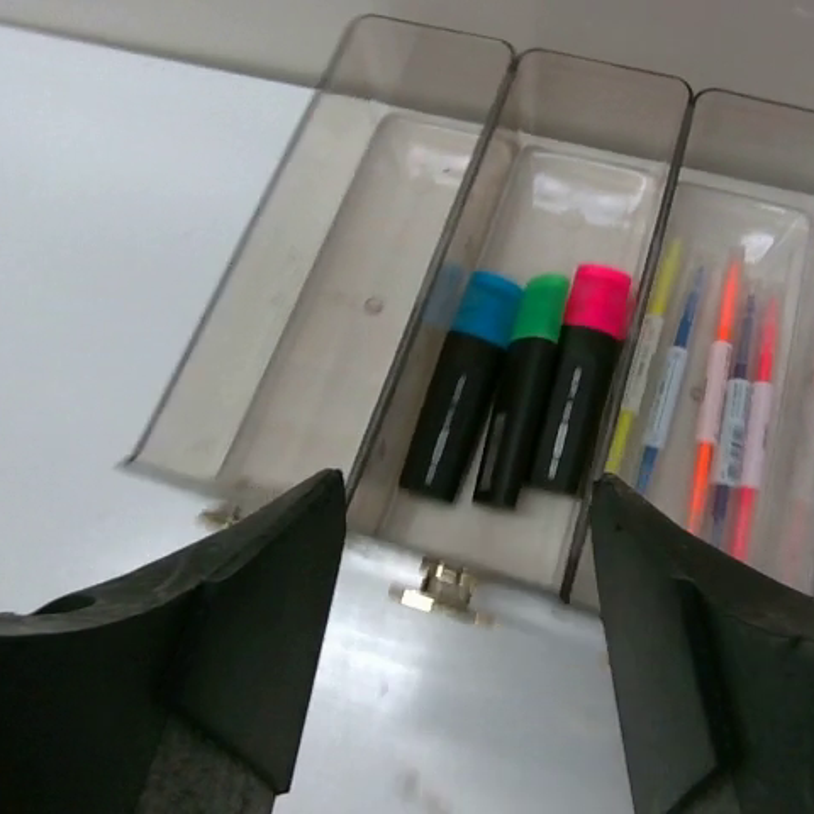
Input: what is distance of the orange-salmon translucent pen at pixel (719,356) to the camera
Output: 29.6 centimeters.
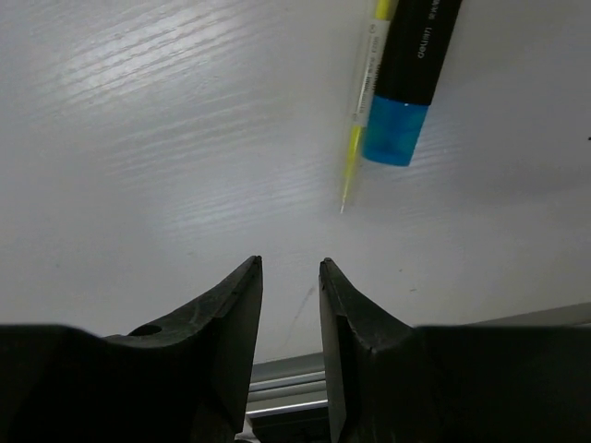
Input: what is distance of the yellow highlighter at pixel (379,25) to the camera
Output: 15.9 centimeters.
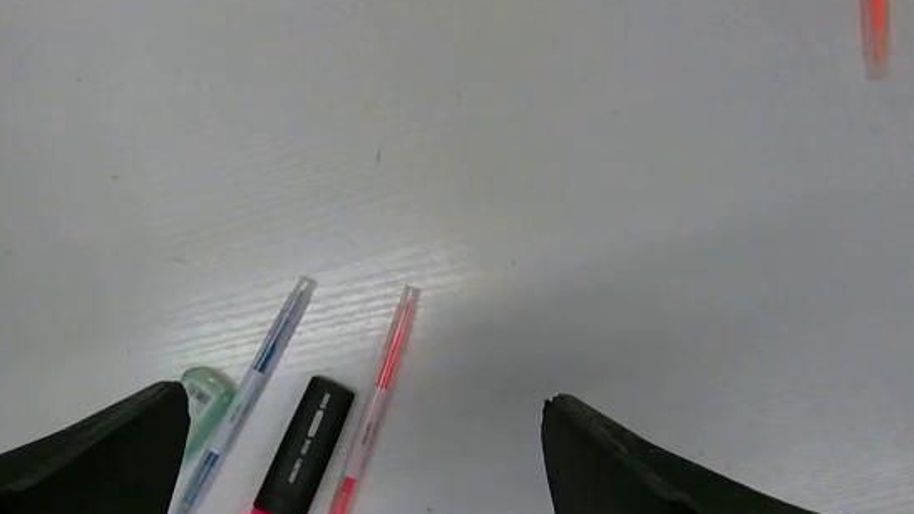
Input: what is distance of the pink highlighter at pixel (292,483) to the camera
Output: 32.8 centimeters.
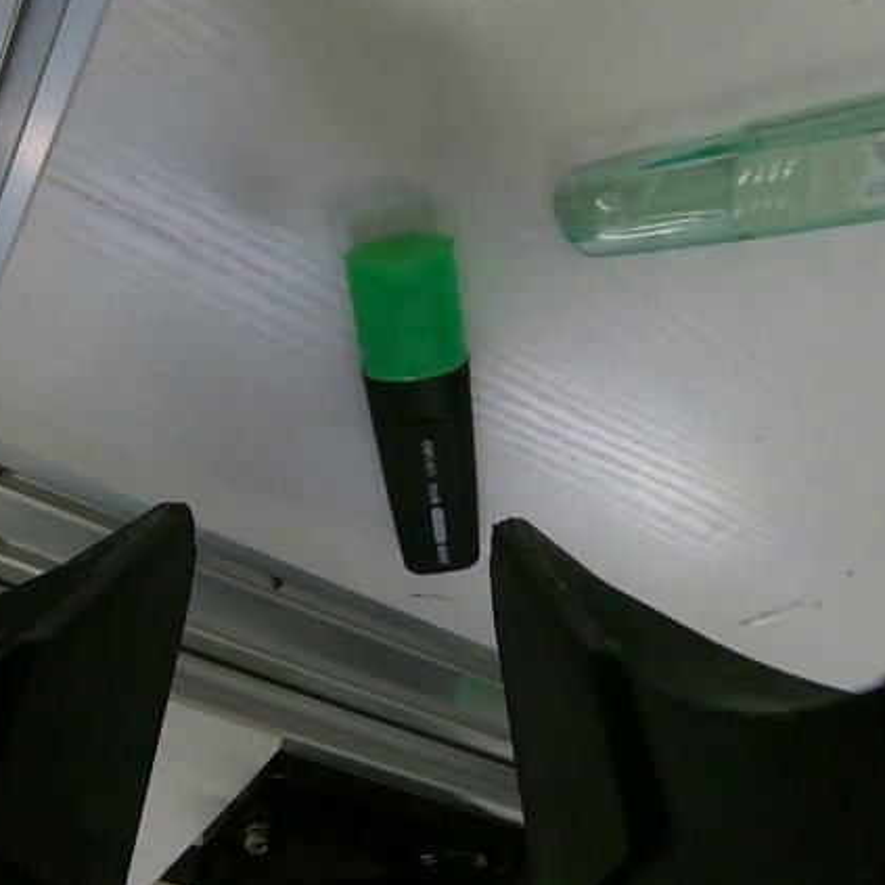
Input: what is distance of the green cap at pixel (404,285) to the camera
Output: 19.2 centimeters.
